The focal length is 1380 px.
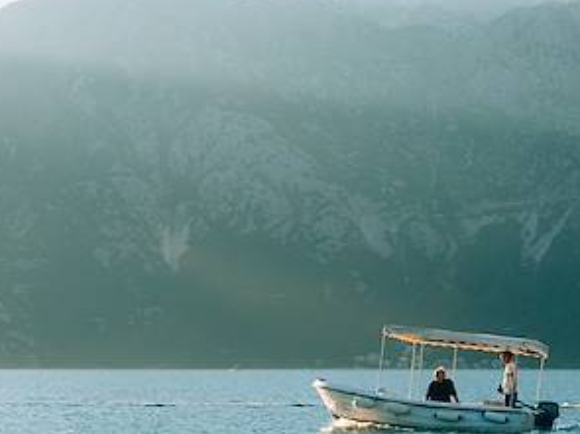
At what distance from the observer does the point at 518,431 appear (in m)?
77.7

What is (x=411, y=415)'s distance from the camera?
7702cm

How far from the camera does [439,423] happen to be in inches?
2990

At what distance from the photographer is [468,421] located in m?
75.8

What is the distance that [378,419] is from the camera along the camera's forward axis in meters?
79.4

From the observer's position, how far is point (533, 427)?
78.2 meters
